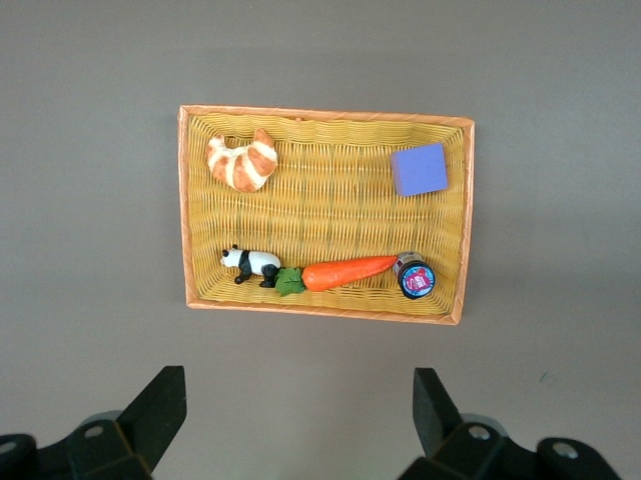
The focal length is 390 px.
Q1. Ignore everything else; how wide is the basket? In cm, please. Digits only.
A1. 28.1

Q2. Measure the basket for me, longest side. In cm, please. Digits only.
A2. 39.8

